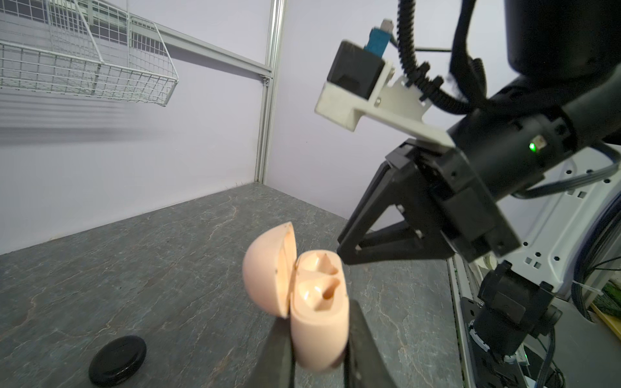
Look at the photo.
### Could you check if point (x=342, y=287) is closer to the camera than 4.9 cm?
nope

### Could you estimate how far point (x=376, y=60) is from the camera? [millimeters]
134 mm, roughly.

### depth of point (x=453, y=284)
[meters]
0.528 m or so.

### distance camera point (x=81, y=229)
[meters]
0.454 m from the camera.

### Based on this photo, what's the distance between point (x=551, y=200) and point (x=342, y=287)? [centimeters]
Approximately 41.0 cm.

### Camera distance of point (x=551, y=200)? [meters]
About 0.315 m.

